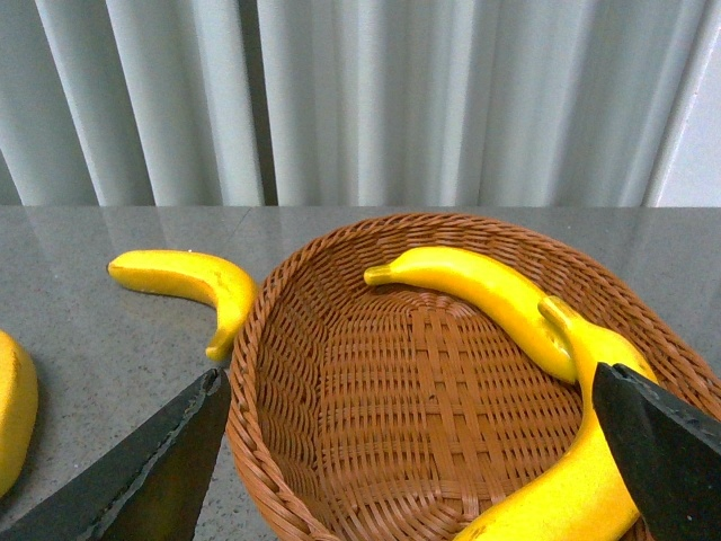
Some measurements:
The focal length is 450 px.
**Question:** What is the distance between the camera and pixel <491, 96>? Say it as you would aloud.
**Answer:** Fifty-nine centimetres.

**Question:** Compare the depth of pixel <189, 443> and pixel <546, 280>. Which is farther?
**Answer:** Pixel <546, 280>.

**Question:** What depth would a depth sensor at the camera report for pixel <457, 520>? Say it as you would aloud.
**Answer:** Twenty-three centimetres.

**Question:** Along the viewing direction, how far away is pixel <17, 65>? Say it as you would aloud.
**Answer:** Fifty-seven centimetres.

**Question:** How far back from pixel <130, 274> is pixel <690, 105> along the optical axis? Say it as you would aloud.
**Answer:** Fourteen centimetres.

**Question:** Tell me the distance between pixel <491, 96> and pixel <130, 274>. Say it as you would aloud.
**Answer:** Forty-eight centimetres.

